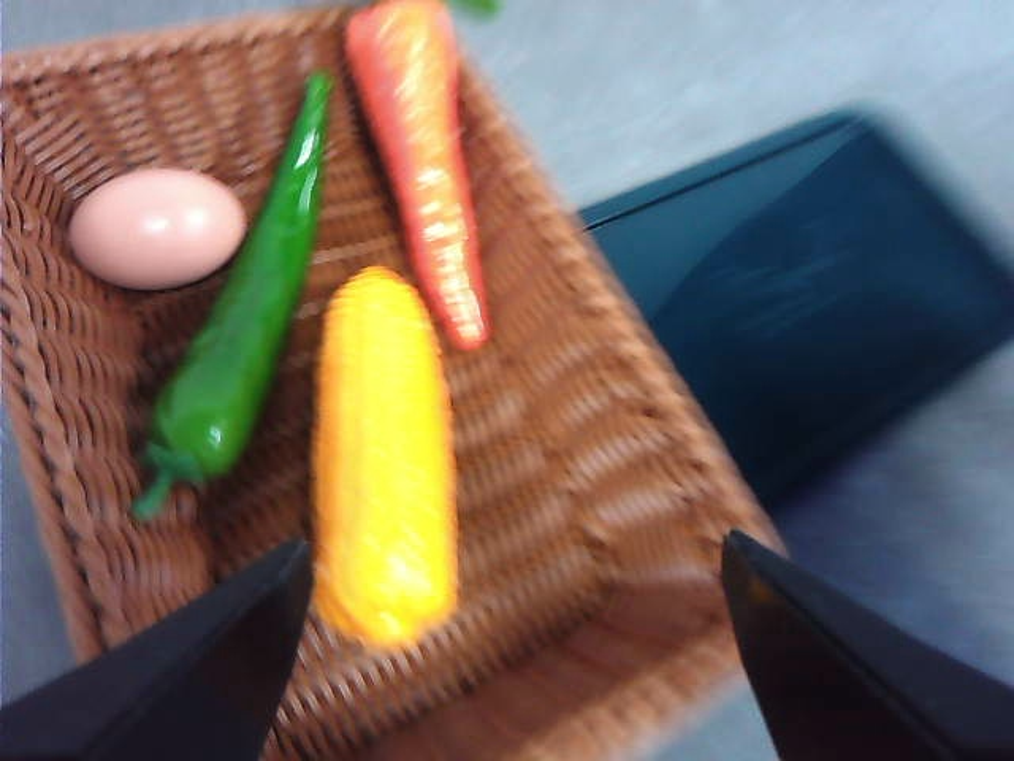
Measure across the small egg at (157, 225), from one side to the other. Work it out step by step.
Real size ≈ 4.4 cm
Edge pixels: (157, 168), (157, 289)
Size in pixels = 289 - 168 = 121 px
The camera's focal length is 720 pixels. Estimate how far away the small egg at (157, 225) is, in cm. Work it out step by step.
Depth = focal length × real size / size in pixels = 720 × 4.4 / 121 = 26.2 cm
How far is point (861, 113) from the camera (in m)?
0.435
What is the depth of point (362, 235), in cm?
32.1
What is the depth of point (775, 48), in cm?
45.5
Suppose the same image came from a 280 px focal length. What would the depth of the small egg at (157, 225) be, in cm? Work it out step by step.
Depth = focal length × real size / size in pixels = 280 × 4.4 / 121 = 10.2 cm
